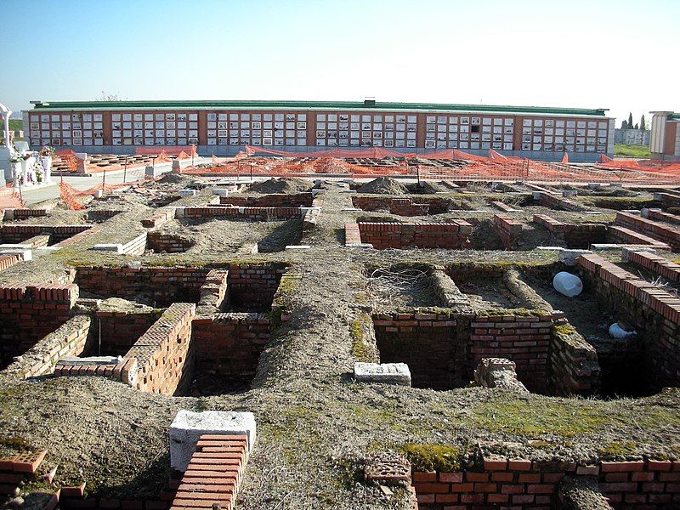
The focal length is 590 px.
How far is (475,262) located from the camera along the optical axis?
7613 mm

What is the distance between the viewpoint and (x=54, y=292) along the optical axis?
6172mm

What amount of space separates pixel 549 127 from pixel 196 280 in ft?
123

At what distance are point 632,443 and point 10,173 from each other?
21157mm

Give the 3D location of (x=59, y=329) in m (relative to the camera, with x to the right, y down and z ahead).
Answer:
(-2.65, 0.70, 5.55)

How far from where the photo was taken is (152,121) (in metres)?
39.6

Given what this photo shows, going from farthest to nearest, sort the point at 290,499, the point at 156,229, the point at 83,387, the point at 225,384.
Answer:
the point at 156,229 → the point at 225,384 → the point at 83,387 → the point at 290,499

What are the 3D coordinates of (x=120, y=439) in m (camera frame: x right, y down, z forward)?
(-1.30, 1.09, 3.49)

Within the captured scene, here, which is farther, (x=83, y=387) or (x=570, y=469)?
(x=83, y=387)

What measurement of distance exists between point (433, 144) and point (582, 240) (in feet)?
99.0

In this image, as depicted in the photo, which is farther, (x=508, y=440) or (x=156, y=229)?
(x=156, y=229)

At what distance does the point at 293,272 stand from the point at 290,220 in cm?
502

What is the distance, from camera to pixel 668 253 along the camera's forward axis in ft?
26.9

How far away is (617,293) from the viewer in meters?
6.57

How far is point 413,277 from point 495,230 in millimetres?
4721

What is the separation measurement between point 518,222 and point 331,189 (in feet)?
21.6

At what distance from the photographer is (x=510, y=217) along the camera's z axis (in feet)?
38.0

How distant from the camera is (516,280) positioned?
23.6 ft

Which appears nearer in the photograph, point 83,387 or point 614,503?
point 614,503

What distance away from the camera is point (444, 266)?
745 cm

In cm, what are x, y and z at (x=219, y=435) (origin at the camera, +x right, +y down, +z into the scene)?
(-66, 99, 321)

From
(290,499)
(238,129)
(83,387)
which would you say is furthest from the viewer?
(238,129)

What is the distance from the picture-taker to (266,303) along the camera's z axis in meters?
7.42
